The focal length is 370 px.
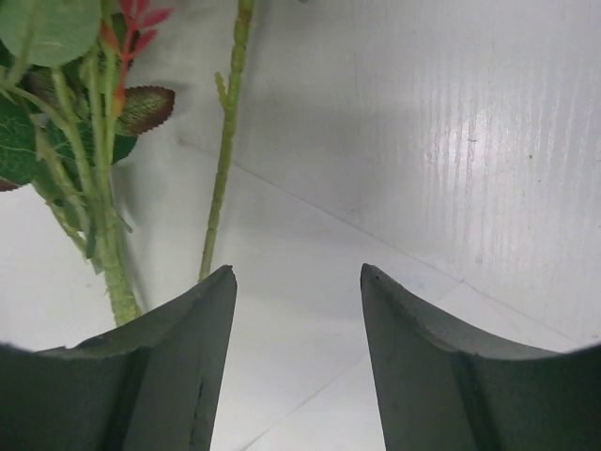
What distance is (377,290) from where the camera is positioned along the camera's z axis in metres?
0.12

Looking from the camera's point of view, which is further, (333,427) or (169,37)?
(333,427)

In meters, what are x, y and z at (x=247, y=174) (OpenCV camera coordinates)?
(-0.025, -0.026, 0.170)

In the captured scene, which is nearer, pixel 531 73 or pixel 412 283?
pixel 531 73

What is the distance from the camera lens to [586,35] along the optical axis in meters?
0.13

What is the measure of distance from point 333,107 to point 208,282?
8.8 cm

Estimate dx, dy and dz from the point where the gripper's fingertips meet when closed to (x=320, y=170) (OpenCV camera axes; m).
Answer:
(0.010, -0.044, 0.014)

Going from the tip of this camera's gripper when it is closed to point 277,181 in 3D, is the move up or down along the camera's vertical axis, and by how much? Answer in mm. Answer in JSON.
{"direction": "up", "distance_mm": 40}

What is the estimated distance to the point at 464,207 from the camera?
158 millimetres

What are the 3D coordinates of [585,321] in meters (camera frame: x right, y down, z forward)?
(0.129, 0.042, 0.165)

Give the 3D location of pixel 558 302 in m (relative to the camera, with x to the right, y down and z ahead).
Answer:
(0.116, 0.032, 0.165)

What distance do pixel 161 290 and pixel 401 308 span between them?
0.490 feet

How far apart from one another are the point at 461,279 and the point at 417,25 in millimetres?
109

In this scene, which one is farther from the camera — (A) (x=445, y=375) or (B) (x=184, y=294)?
(B) (x=184, y=294)

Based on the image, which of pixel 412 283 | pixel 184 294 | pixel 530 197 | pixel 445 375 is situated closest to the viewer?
pixel 445 375

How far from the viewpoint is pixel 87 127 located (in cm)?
14.2

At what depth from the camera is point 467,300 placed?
172 millimetres

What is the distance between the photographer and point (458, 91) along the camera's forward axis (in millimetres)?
143

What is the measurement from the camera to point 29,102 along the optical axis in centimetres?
13.0

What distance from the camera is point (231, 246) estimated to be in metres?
0.18

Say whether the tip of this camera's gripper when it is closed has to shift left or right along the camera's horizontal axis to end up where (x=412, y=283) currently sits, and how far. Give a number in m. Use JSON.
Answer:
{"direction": "right", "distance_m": 0.054}

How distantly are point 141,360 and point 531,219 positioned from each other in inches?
6.22

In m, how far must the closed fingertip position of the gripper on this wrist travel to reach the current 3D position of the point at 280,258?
0.03

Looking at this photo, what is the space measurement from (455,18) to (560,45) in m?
0.04

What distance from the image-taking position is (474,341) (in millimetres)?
74

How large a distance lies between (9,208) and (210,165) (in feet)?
0.41

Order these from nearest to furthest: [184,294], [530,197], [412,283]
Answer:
[184,294]
[530,197]
[412,283]
